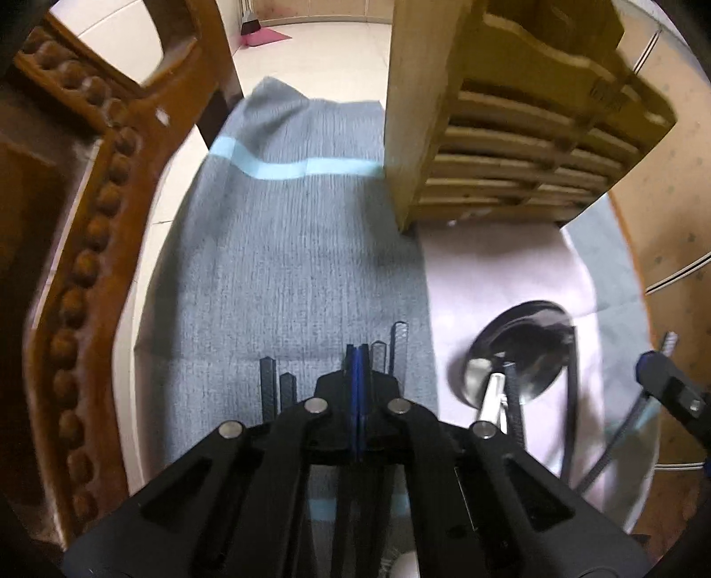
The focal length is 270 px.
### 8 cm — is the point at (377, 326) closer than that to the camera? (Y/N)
N

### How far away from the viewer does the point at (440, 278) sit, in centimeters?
14.9 cm

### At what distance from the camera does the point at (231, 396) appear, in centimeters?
12.0 cm

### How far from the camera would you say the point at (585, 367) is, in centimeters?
12.8 cm

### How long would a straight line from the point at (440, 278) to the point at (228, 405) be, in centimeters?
13.3 cm

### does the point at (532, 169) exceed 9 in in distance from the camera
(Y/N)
N

